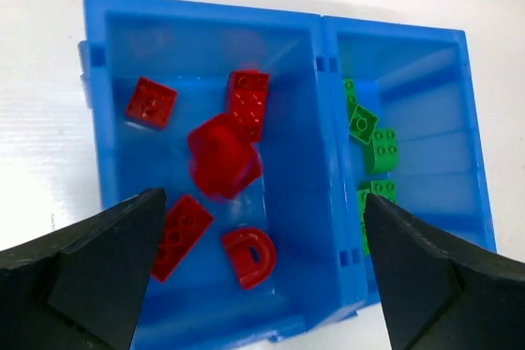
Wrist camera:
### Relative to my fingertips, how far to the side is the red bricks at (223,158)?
left: 34 millimetres

